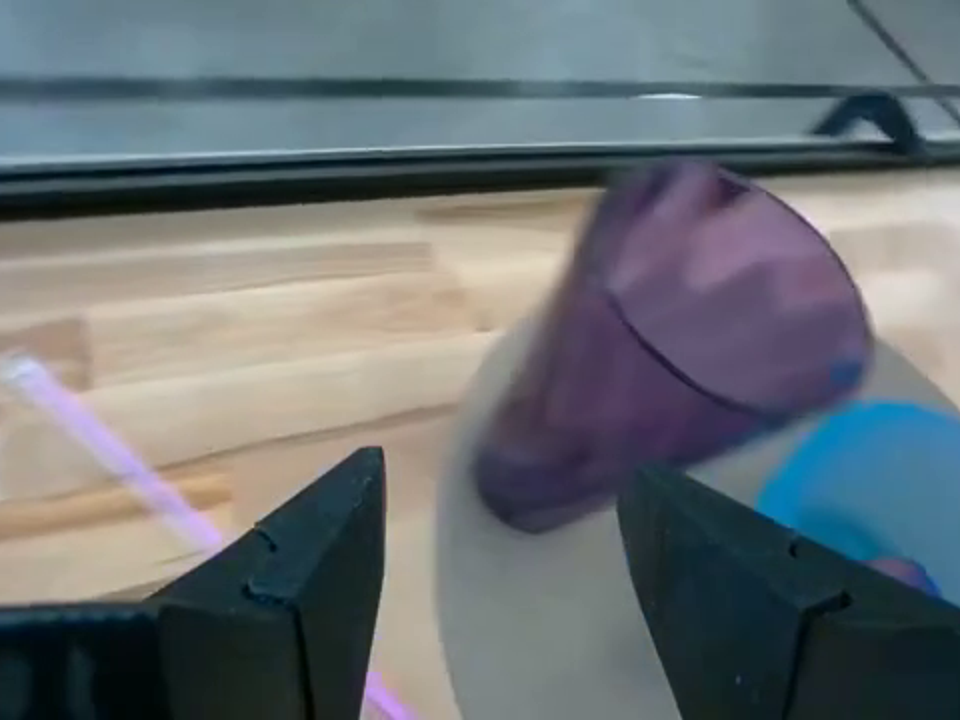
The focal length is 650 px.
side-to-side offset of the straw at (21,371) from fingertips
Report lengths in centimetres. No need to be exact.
18 left
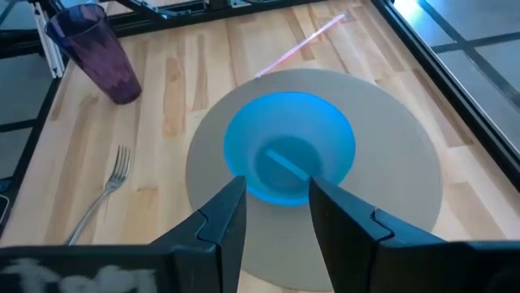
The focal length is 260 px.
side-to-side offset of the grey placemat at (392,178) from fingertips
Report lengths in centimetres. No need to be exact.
18 right
